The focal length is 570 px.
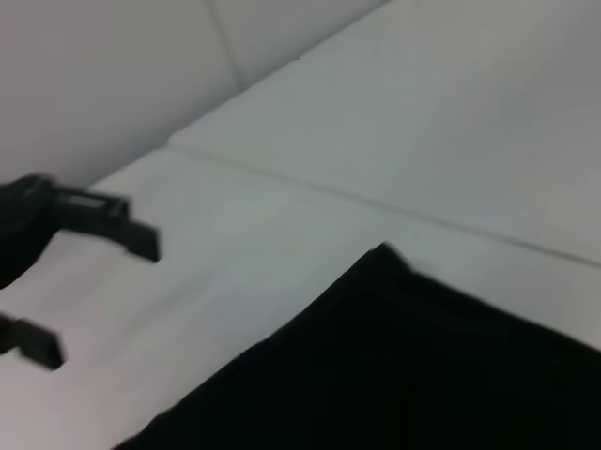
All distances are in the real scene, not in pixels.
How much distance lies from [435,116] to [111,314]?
399 millimetres

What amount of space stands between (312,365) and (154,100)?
590 mm

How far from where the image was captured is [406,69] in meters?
0.778

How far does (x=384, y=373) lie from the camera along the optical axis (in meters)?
0.364

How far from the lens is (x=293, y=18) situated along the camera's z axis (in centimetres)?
95.6

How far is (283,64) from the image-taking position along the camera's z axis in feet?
3.193

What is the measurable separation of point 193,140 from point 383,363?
0.523 m

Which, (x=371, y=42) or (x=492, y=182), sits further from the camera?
(x=371, y=42)

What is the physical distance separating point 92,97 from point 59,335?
408 mm

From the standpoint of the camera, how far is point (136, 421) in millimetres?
394

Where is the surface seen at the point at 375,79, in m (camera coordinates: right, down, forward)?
(0.095, -0.203, 0.783)

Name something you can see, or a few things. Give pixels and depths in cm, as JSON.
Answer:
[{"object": "cloth", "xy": [404, 367], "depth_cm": 36.4}]

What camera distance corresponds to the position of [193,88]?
88.3 cm

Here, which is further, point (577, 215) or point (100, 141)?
point (100, 141)

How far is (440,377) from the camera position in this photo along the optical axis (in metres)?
0.351

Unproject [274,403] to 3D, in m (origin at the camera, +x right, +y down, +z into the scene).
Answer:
(-0.020, 0.114, 0.367)

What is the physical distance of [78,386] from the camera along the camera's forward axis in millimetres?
441
